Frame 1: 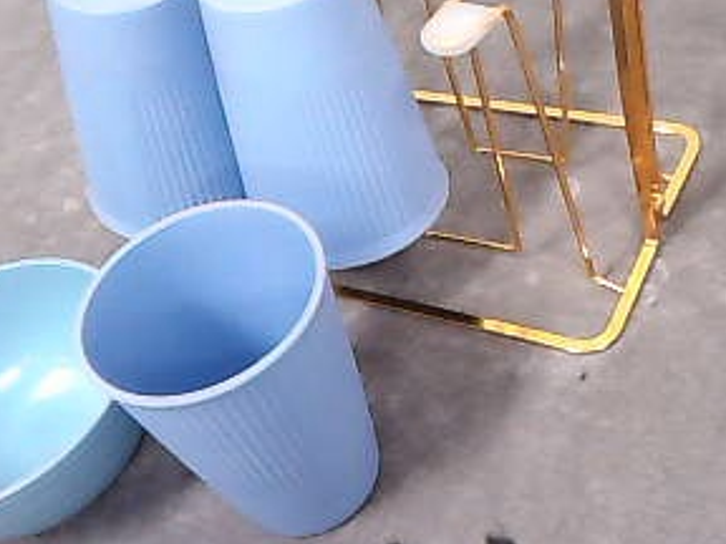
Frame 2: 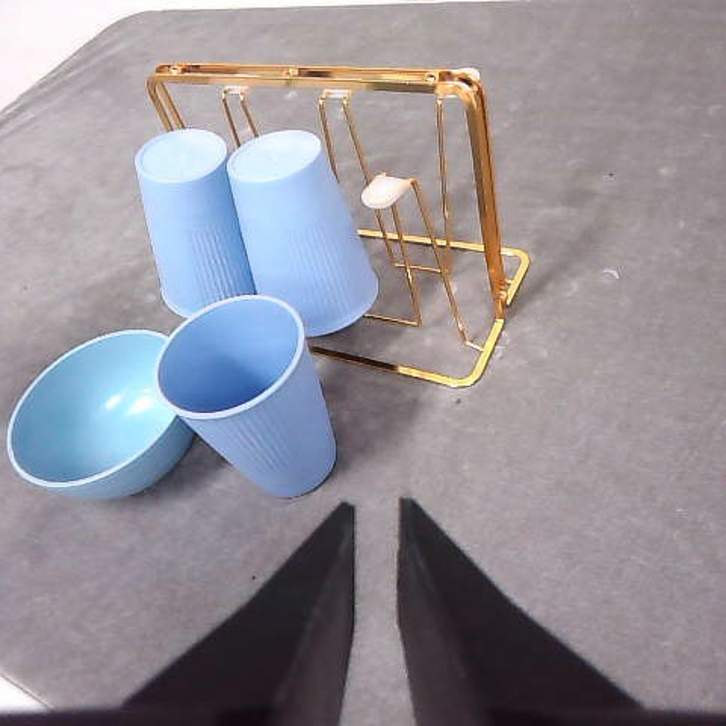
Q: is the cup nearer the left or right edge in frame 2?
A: Left.
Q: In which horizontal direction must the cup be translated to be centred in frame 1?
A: Right.
